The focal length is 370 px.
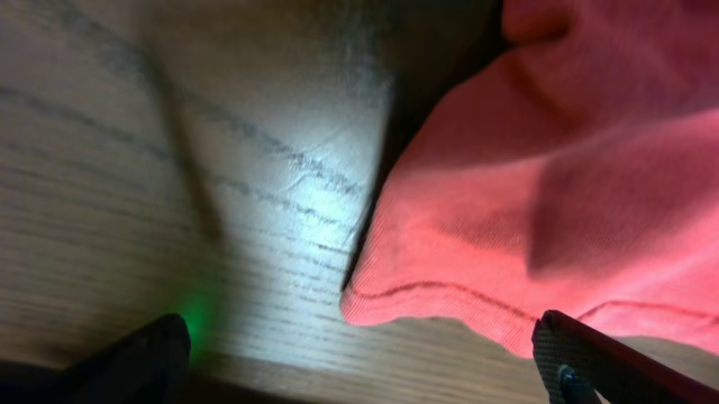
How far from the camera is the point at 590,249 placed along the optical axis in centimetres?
10.7

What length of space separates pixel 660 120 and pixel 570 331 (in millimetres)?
56

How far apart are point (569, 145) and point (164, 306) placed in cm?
13.5

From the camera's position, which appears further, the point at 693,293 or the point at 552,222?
the point at 693,293

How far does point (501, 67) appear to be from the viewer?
0.09 meters

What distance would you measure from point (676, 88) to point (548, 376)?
0.07m

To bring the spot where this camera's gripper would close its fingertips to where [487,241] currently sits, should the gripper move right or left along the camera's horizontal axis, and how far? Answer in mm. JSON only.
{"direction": "right", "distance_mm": 38}

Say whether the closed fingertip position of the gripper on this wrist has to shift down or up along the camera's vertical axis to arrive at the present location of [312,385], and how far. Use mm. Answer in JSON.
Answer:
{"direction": "down", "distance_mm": 44}

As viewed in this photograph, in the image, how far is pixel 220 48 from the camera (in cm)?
8.3

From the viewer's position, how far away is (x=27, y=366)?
14.0 cm

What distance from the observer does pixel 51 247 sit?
0.361 ft

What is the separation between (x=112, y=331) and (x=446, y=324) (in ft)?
0.40

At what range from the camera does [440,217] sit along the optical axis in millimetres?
104

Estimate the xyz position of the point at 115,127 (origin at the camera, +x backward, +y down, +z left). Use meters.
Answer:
(-0.091, -0.019, 0.062)

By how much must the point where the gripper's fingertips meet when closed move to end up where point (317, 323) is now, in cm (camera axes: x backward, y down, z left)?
(-3.9, 1.1, 1.6)

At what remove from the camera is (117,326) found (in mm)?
130

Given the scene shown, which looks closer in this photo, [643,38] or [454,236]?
[643,38]

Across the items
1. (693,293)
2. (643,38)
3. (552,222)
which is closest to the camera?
(643,38)

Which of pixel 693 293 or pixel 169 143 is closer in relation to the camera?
pixel 169 143

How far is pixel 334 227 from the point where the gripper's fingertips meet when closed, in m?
0.03

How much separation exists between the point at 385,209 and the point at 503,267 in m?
0.04

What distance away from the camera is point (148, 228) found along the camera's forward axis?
0.355 feet

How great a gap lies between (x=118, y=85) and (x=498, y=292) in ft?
0.41

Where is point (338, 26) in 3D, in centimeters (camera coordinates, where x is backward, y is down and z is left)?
(-8.1, -4.0, 0.5)

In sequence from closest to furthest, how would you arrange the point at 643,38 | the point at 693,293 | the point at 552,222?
the point at 643,38, the point at 552,222, the point at 693,293

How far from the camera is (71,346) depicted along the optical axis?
0.443 feet

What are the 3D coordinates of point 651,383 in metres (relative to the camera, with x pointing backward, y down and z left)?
(-0.062, 0.031, -0.049)
